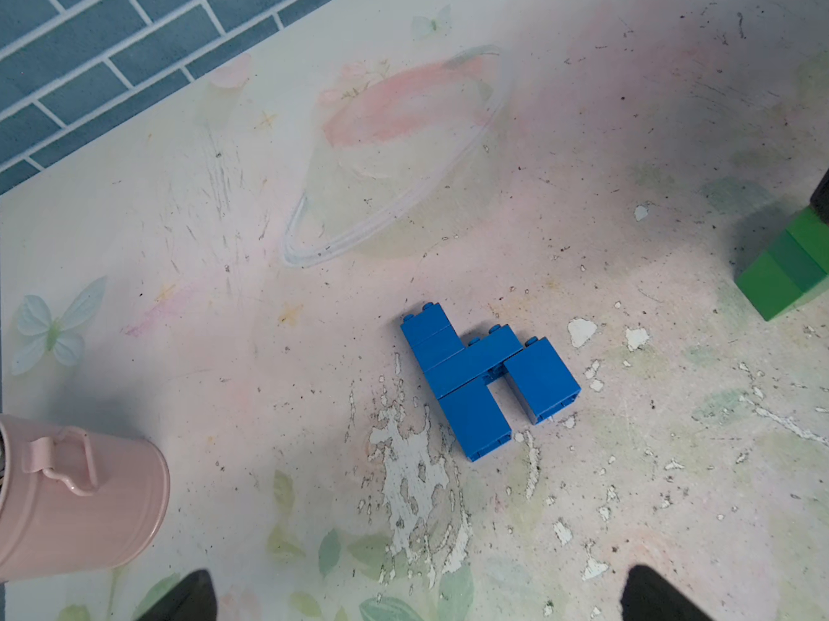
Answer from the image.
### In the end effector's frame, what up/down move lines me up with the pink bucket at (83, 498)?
Down 11.0 cm.

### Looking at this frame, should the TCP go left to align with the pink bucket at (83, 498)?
Yes.

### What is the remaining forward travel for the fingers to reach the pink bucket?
12.5 cm.

